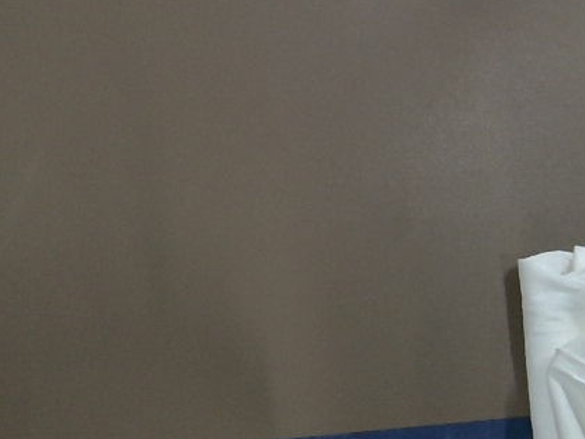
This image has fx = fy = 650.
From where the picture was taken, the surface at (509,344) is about 26 centimetres away.
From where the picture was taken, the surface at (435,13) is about 31 centimetres away.
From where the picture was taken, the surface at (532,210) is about 28 centimetres away.
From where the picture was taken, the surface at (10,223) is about 26 centimetres away.
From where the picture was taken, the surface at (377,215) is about 27 centimetres away.
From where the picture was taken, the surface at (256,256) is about 27 centimetres away.
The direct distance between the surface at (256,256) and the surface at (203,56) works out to 9 centimetres.
